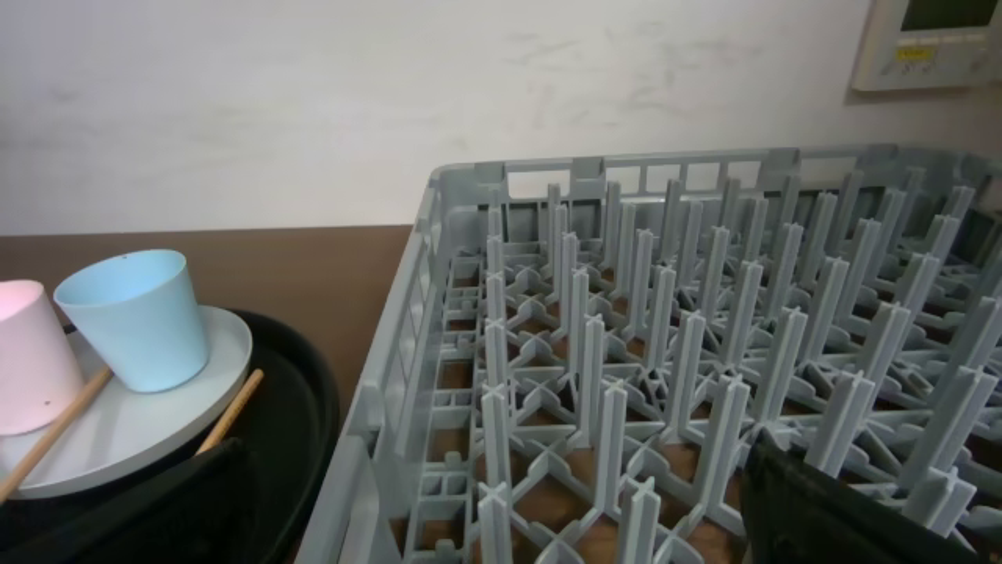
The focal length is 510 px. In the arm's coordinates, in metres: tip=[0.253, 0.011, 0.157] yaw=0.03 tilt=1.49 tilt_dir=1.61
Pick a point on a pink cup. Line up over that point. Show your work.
Pink cup: pixel (39, 370)
Going straight down, the gripper lands: below the image
Error right in the image ≈ -0.304 m
Error up in the image ≈ 0.186 m
Image right, in the arm's axes = (cos(yaw), sin(yaw)) = (cos(0.03), sin(0.03)) = (1.000, 0.030)
Image up, in the arm's axes = (-sin(yaw), cos(yaw)) = (-0.030, 1.000)
Move = error right × image right + error up × image up = -0.304 × (1.000, 0.030) + 0.186 × (-0.030, 1.000) = (-0.310, 0.177) m
Target = tip + move = (0.253, 0.011) + (-0.310, 0.177) = (-0.057, 0.188) m
Distance to move = √((-0.310)² + 0.177²) = 0.357 m
Lined up to begin with (within 0.02 m)? 0.357 ≥ 0.02, so no
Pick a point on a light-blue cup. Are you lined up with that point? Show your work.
Light-blue cup: pixel (127, 303)
Going straight down, the gripper lands: below the image
Error right in the image ≈ -0.237 m
Error up in the image ≈ 0.200 m
Image right, in the arm's axes = (cos(yaw), sin(yaw)) = (cos(0.03), sin(0.03)) = (1.000, 0.030)
Image up, in the arm's axes = (-sin(yaw), cos(yaw)) = (-0.030, 1.000)
Move = error right × image right + error up × image up = -0.237 × (1.000, 0.030) + 0.200 × (-0.030, 1.000) = (-0.243, 0.193) m
Target = tip + move = (0.253, 0.011) + (-0.243, 0.193) = (0.010, 0.204) m
Distance to move = √((-0.243)² + 0.193²) = 0.310 m
Lined up (within 0.02 m)? 0.310 ≥ 0.02, so no
